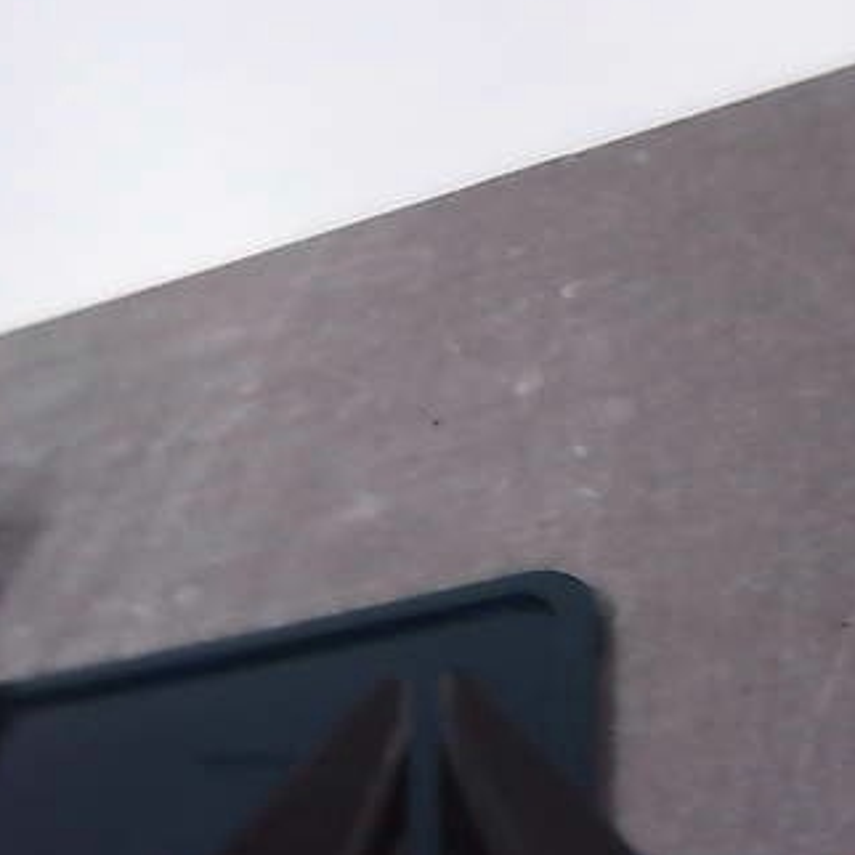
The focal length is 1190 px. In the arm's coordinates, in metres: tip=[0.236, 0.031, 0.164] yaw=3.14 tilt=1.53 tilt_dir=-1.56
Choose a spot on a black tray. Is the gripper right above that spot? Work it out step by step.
Black tray: pixel (9, 824)
Spot straight below the gripper: below the picture
Error right in the picture ≈ -0.188 m
Error up in the picture ≈ 0.188 m
Picture right, in the arm's axes = (cos(yaw), sin(yaw)) = (cos(3.14), sin(3.14)) = (-1.000, 0.002)
Picture up, in the arm's axes = (-sin(yaw), cos(yaw)) = (-0.002, -1.000)
Move = error right · picture right + error up · picture up = -0.188 · (-1.000, 0.002) + 0.188 · (-0.002, -1.000) = (0.188, -0.188) m
New position = tip + move = (0.236, 0.031) + (0.188, -0.188) = (0.424, -0.157) m
Length of the move = √(0.188² + (-0.188)²) = 0.266 m
Lined up (within 0.02 m)? 0.266 ≥ 0.02, so no
